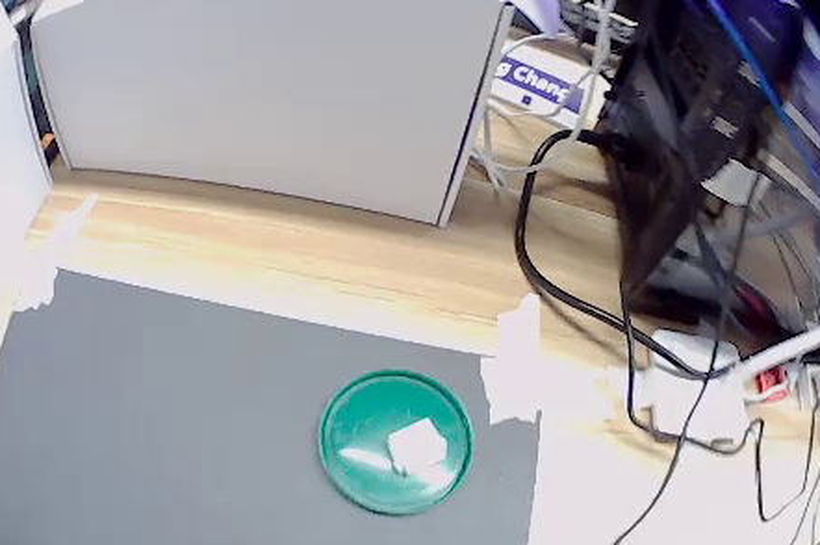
Operator: How far away from the viewer does the lid located at (360, 423) sit?
Robot: 293 mm
Operator: gripper aperture needed for the lid located at (360, 423)?
Robot: 86 mm
Operator: Report the point-to-point distance between the lid located at (360, 423) and the terminal located at (418, 445).
Robot: 35 mm
